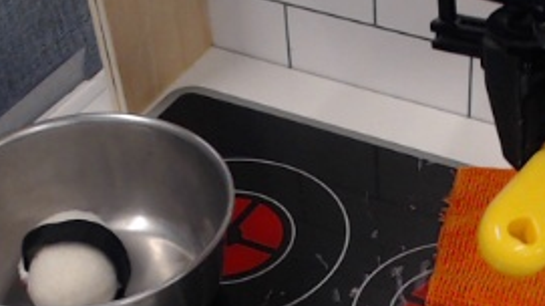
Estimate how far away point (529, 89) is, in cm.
41.9
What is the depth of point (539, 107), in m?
0.429
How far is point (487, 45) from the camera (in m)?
0.407
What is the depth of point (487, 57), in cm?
41.0
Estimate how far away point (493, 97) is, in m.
0.419
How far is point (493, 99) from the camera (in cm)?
42.0
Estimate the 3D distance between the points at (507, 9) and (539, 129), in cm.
4.5
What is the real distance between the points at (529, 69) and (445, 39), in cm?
3.4
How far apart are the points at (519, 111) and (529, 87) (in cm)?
0.9
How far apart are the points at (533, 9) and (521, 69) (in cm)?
2.6
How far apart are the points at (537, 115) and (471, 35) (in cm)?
3.7
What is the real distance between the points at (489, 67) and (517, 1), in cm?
2.7
